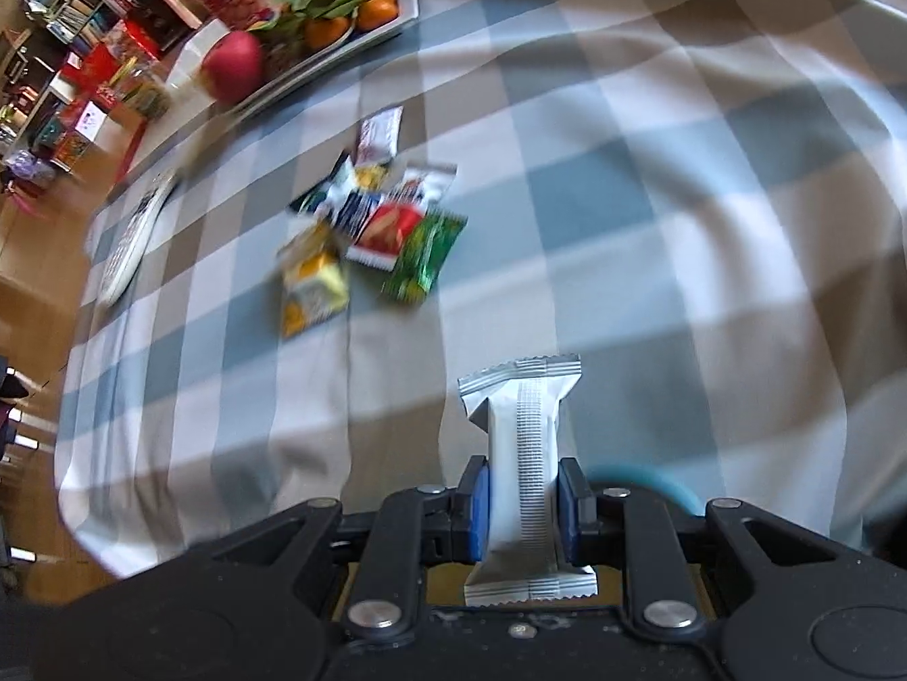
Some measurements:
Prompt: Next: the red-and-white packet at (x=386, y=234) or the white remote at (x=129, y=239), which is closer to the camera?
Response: The red-and-white packet.

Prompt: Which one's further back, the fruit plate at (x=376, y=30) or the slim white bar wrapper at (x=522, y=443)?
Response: The fruit plate.

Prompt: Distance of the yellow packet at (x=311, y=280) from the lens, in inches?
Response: 11.9 inches.

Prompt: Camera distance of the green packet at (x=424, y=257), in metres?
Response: 0.279 metres.

